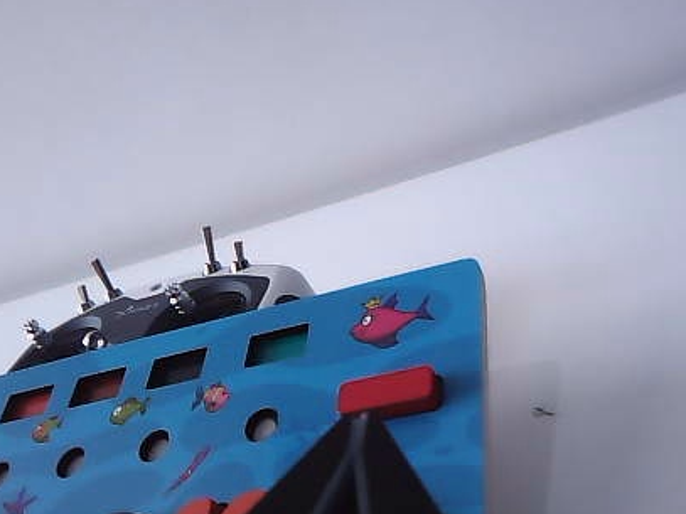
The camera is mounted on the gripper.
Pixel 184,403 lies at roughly 11 in from the camera.
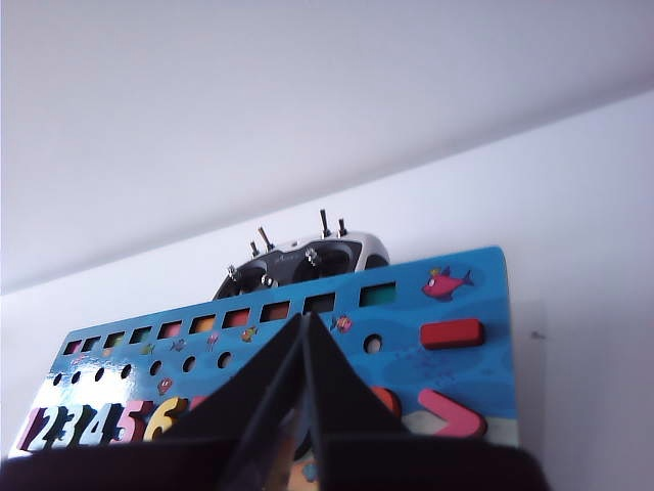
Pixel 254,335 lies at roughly 13 in from the camera.
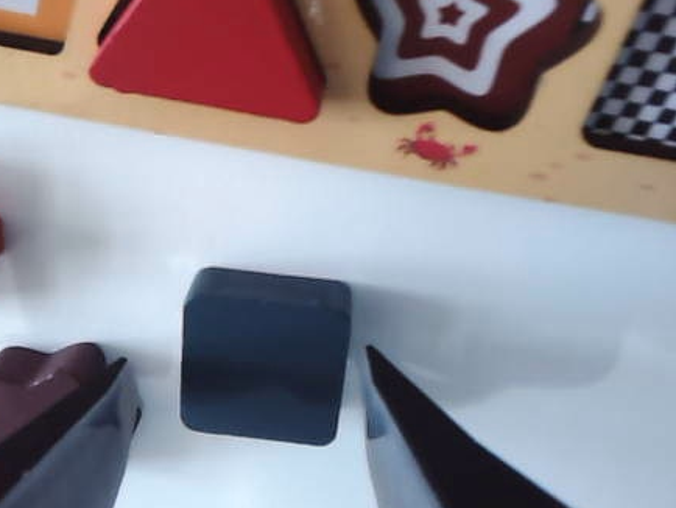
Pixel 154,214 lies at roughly 5 in from the camera.
